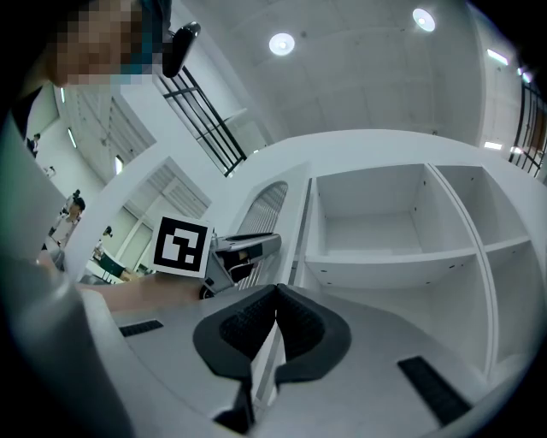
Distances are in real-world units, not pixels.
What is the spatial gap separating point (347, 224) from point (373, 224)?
11.4cm

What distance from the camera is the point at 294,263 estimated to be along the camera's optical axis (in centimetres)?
27.3

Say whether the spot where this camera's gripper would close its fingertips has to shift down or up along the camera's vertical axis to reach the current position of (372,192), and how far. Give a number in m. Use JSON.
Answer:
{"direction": "up", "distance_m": 0.149}

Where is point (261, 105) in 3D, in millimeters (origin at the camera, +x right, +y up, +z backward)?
(-377, 3034, -2842)

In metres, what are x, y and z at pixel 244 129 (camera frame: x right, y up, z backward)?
(-0.920, 2.611, -3.343)

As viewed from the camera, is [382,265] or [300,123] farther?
[300,123]

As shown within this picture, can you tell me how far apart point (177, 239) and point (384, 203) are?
2.126ft

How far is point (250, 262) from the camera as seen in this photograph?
0.188m

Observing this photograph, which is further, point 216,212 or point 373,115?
point 373,115

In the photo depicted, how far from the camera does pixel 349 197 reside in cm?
48.1

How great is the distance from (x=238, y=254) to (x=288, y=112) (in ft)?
14.364

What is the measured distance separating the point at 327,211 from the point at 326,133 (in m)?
1.623

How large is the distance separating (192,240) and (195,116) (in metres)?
2.614

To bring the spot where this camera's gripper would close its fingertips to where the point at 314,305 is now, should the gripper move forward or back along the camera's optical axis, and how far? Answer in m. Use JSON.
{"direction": "back", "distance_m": 0.040}

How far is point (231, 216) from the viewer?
3.776 ft

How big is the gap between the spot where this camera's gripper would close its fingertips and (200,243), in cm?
8.7

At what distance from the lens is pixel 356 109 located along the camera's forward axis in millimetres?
2503

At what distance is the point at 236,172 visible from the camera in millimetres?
2149

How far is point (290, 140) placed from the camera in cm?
201.1

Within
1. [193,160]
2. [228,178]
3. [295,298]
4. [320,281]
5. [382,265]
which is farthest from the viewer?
[228,178]

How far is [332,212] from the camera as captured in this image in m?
0.573

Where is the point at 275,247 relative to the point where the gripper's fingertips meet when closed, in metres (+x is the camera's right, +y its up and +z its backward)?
(0.008, 0.000, -0.115)

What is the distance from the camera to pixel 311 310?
0.063 m

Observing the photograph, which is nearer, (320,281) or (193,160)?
(320,281)

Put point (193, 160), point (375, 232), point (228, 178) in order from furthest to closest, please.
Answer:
1. point (228, 178)
2. point (193, 160)
3. point (375, 232)

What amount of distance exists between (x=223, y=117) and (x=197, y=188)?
206.0 cm

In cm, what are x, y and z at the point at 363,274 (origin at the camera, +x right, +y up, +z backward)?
(21.3, -13.6, -25.9)
